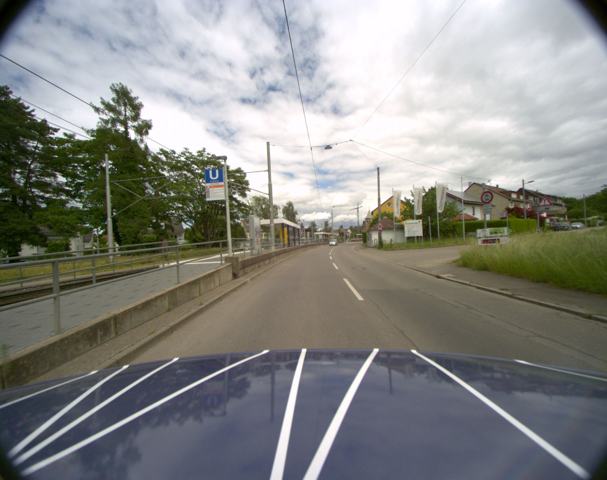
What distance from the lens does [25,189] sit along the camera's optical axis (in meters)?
20.4

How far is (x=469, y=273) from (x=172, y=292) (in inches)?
413

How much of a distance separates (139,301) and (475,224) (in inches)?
1507

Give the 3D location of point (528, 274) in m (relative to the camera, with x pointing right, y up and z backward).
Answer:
(6.83, -0.98, -6.49)

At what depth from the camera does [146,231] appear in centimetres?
2196

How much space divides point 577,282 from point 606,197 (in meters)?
121

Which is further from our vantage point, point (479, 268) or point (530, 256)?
point (479, 268)

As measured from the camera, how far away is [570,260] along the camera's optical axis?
18.7 ft

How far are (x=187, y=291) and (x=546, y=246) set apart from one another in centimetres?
1212

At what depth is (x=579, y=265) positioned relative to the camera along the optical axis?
5828mm

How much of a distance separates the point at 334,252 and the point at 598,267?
20419mm

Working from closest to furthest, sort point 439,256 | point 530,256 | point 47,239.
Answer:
point 530,256 < point 439,256 < point 47,239

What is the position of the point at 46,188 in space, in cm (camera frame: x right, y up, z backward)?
(-2737, 572, -2259)

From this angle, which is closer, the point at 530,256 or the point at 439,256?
the point at 530,256

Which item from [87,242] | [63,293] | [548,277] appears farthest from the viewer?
[87,242]

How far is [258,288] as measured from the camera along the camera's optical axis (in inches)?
300

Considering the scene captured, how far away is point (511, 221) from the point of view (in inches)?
1072

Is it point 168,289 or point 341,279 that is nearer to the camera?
point 168,289

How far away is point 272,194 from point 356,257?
29.4ft

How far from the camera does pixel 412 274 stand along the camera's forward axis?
969 centimetres

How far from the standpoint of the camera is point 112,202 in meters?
19.8

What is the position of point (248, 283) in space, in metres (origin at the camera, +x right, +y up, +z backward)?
(-2.13, -1.55, -8.11)

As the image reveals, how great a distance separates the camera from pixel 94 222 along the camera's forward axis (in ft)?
70.0
